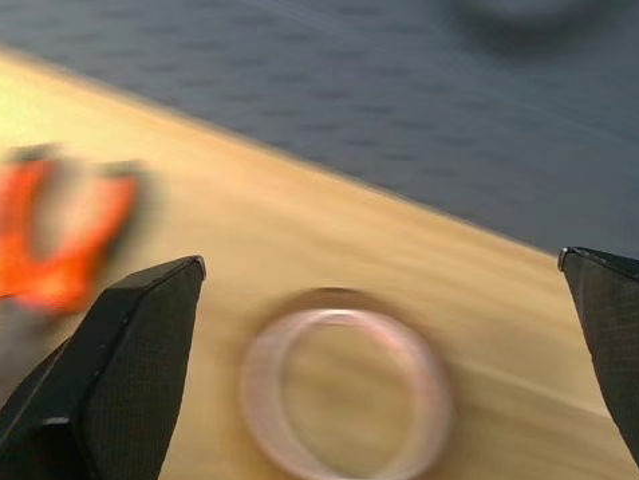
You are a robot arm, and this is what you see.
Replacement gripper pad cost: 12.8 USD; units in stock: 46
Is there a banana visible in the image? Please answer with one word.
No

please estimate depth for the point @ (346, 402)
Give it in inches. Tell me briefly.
About 9.6 in.

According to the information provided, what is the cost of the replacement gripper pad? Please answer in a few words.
12.8 USD

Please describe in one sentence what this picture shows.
The picture shows a blurred view between two dark gripper fingers of a ring-shaped object resembling a roll of tape and an orange-handled tool on a light wooden surface, with a dark grey textured area beyond.

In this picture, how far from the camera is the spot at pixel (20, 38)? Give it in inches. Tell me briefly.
Its depth is about 12.2 in.

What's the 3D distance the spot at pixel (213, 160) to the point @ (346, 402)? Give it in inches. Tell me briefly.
My estimate is 6.2 in.

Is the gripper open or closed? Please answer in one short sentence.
The gripper is open.

